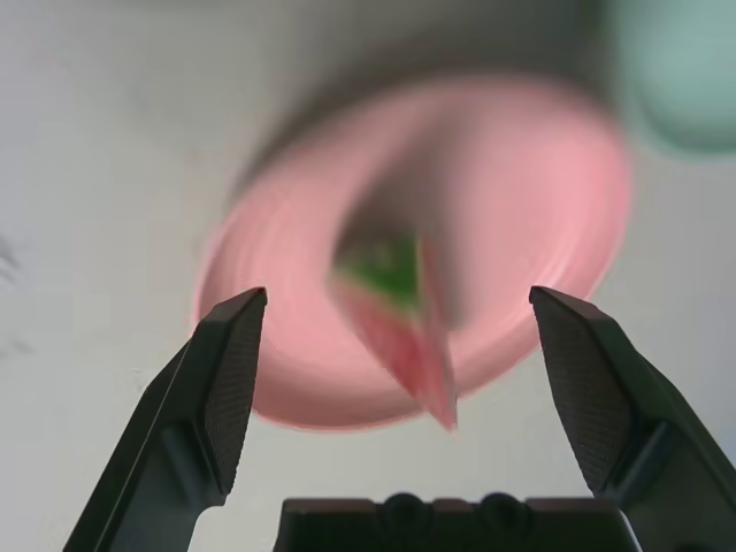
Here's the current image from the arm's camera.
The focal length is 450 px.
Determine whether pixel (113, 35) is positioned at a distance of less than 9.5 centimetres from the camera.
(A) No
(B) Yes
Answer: A
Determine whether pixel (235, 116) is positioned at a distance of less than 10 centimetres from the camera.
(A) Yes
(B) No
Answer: B
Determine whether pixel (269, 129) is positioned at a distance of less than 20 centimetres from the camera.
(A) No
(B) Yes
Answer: B
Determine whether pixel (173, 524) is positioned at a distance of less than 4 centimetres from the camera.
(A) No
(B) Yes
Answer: A
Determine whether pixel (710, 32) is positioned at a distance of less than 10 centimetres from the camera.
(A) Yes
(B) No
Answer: B
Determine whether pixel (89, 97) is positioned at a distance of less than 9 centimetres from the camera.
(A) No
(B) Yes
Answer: A
